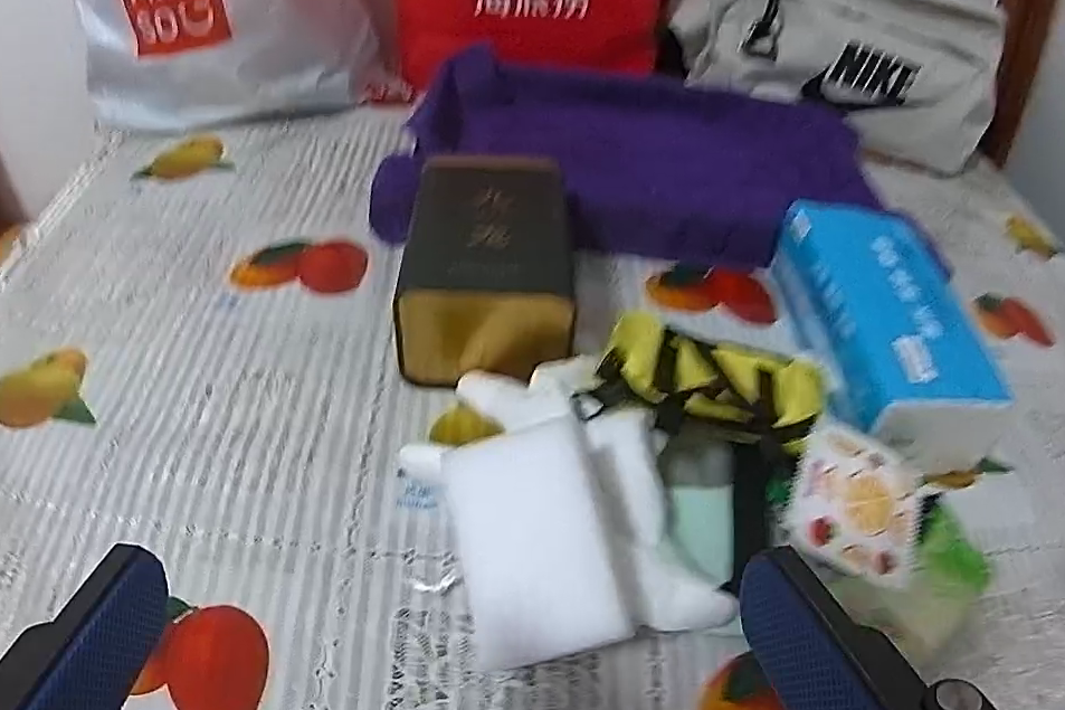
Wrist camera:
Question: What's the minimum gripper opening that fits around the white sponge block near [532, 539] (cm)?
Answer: 5.0 centimetres.

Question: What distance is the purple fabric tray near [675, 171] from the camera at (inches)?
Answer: 18.9 inches.

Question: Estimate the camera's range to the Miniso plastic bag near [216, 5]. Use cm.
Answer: 43.3 centimetres.

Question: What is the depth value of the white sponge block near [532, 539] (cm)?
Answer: 22.1 centimetres.

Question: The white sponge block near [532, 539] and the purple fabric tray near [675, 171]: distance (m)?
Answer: 0.354 metres.

